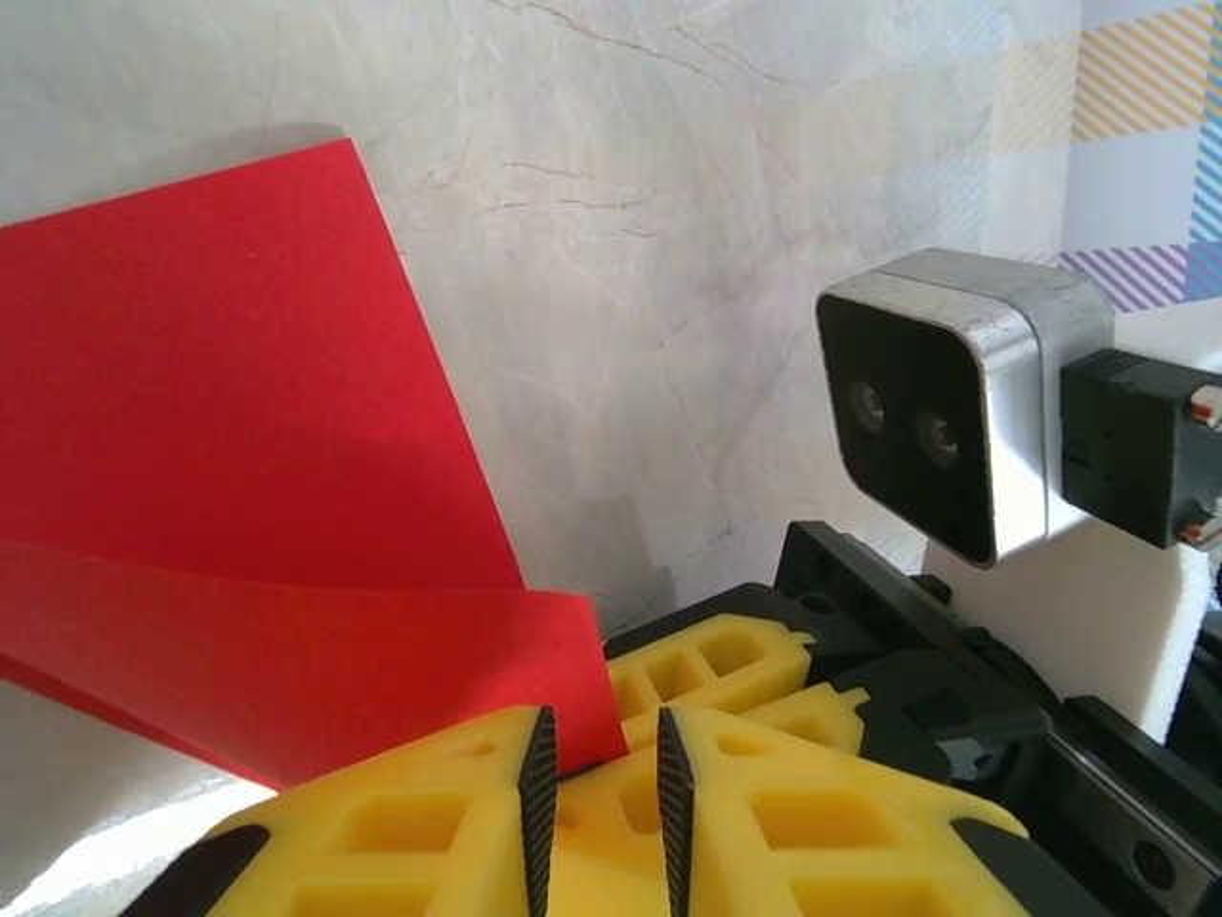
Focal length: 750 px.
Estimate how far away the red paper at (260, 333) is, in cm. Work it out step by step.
Actual size: about 5.3 cm
Opposite edges: (260, 163), (260, 579)
Size in the image = 579 - 163 = 416 px
Distance = focal length * actual size / size in the image = 750 * 5.3 / 416 = 9.6 cm
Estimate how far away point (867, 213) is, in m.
0.25
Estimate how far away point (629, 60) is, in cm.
14.8
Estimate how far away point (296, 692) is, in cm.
9.8
